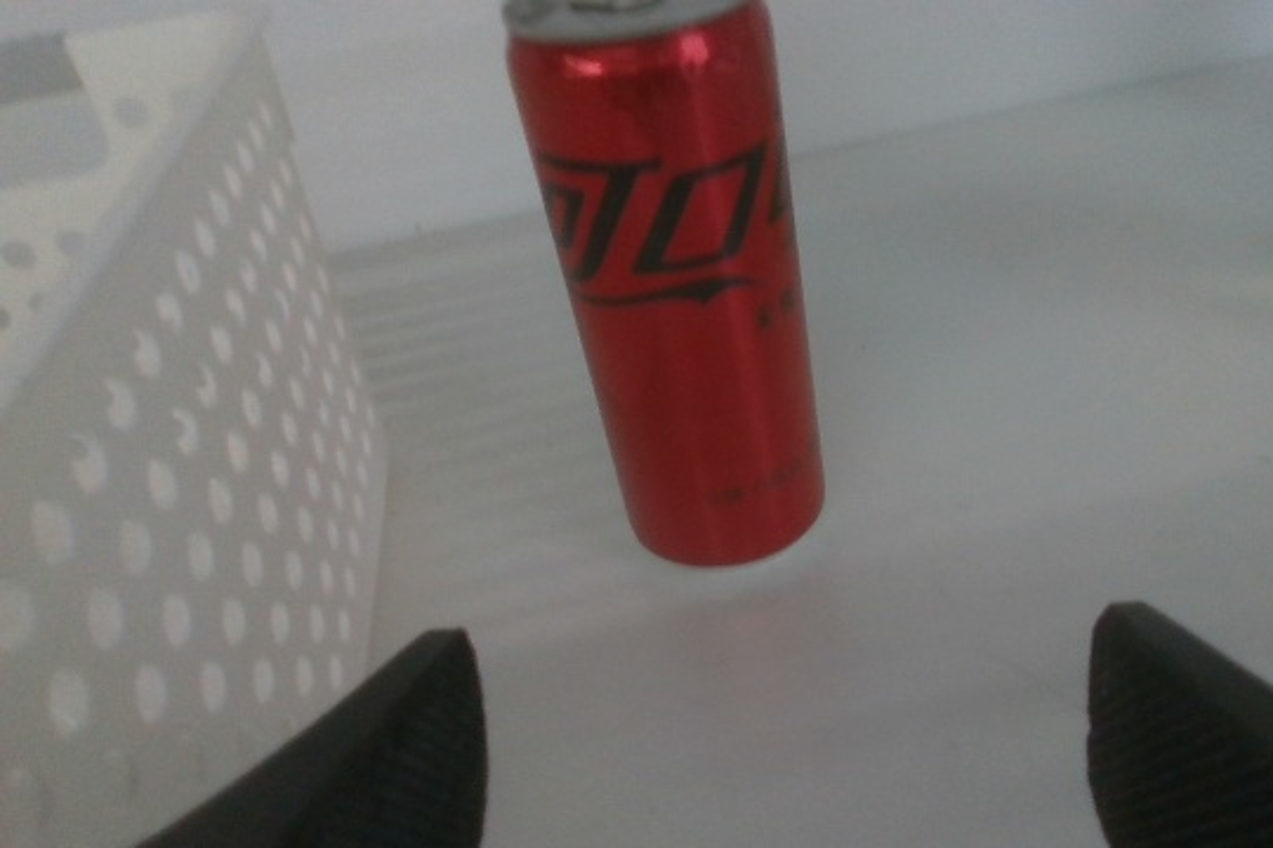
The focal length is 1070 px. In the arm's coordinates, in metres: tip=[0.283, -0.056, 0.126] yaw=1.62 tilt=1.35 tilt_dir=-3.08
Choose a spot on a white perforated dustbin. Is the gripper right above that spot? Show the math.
White perforated dustbin: pixel (196, 455)
Where the gripper would land: below the picture
Gap right in the picture ≈ -0.101 m
Gap up in the picture ≈ 0.069 m
Picture right, in the arm's axes = (cos(yaw), sin(yaw)) = (cos(1.62), sin(1.62)) = (-0.049, 0.999)
Picture up, in the arm's axes = (-sin(yaw), cos(yaw)) = (-0.999, -0.049)
Move = gap right · picture right + gap up · picture up = -0.101 · (-0.049, 0.999) + 0.069 · (-0.999, -0.049) = (-0.064, -0.104) m
Goal = tip + move = (0.283, -0.056) + (-0.064, -0.104) = (0.219, -0.160) m
Distance to move = √((-0.064)² + (-0.104)²) = 0.122 m
Lined up (within 0.02 m)? 0.122 ≥ 0.02, so no
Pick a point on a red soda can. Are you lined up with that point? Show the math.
Red soda can: pixel (642, 74)
Where the gripper would land: below the picture
Gap right in the picture ≈ -0.019 m
Gap up in the picture ≈ 0.115 m
Picture right, in the arm's axes = (cos(yaw), sin(yaw)) = (cos(1.62), sin(1.62)) = (-0.049, 0.999)
Picture up, in the arm's axes = (-sin(yaw), cos(yaw)) = (-0.999, -0.049)
Move = gap right · picture right + gap up · picture up = -0.019 · (-0.049, 0.999) + 0.115 · (-0.999, -0.049) = (-0.114, -0.025) m
Goal = tip + move = (0.283, -0.056) + (-0.114, -0.025) = (0.169, -0.081) m
Distance to move = √((-0.114)² + (-0.025)²) = 0.117 m
Lined up (within 0.02 m)? 0.117 ≥ 0.02, so no
